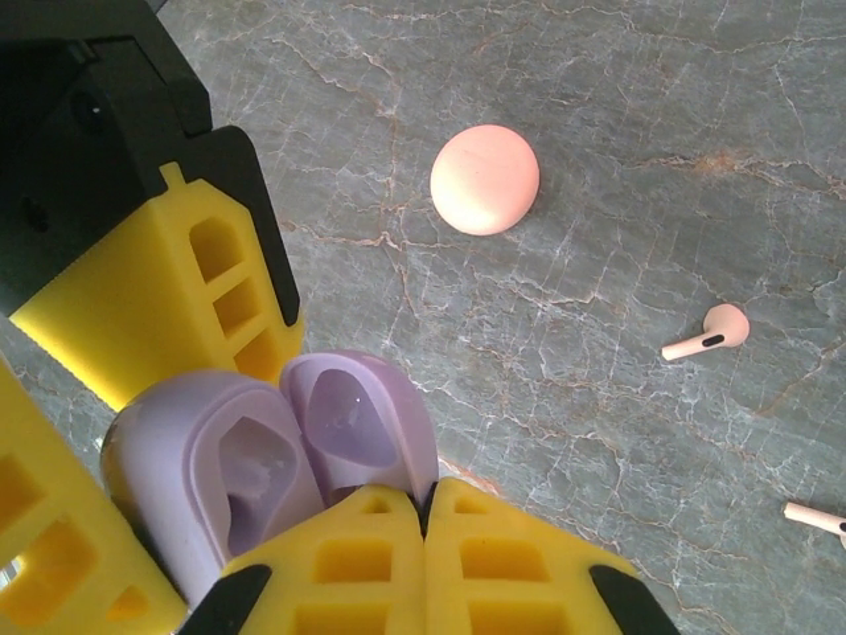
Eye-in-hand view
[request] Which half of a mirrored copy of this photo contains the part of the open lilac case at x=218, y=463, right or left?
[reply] right
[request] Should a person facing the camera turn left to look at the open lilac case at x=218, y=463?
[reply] no
